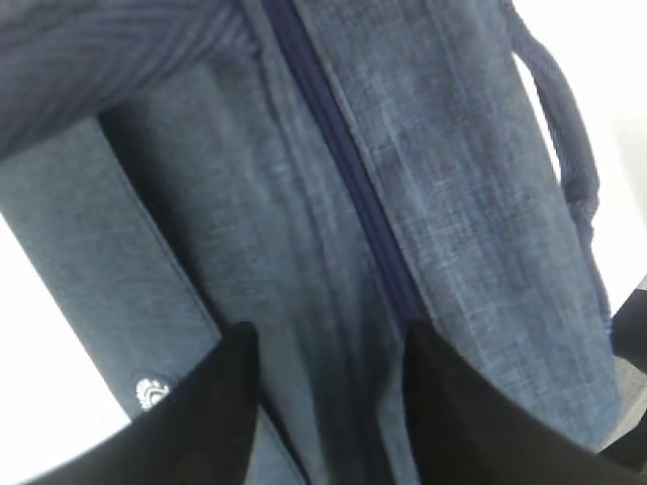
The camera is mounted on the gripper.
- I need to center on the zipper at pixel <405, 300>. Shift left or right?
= right
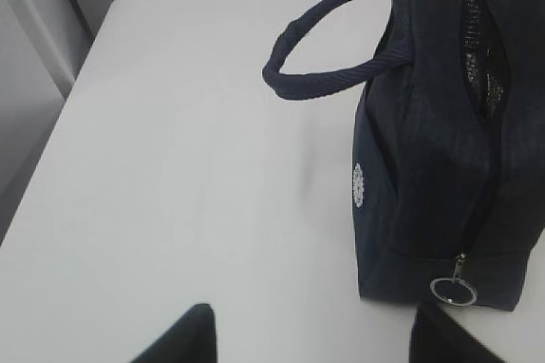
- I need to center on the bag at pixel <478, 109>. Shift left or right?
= right
